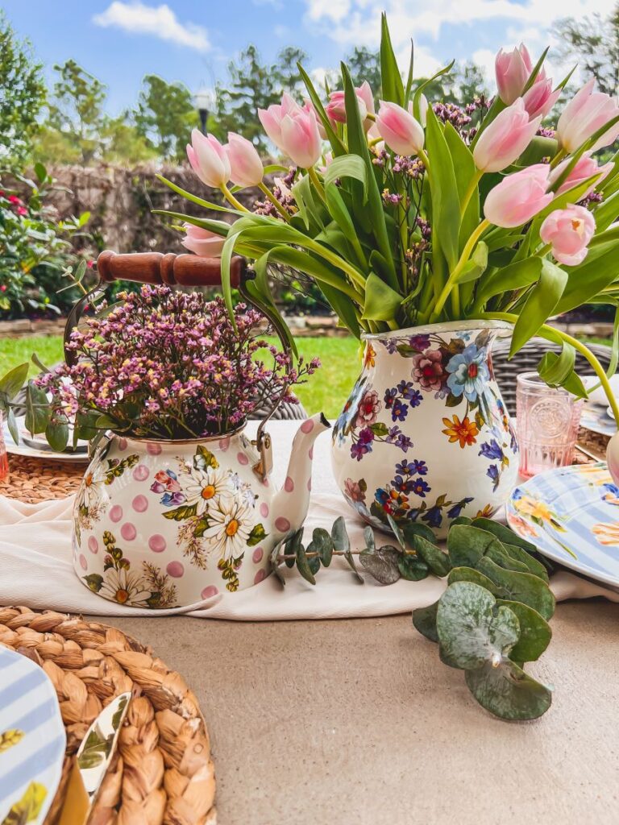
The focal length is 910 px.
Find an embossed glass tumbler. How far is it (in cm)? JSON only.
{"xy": [545, 424], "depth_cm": 103.2}
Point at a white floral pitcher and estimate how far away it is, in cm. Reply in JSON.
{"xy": [425, 428], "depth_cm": 81.5}
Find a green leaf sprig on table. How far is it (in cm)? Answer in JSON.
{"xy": [469, 603], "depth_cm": 63.4}
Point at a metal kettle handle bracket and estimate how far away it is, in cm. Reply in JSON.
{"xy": [183, 277], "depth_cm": 76.5}
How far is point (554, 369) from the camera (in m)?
0.78
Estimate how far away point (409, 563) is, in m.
0.78
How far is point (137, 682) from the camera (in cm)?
62.0
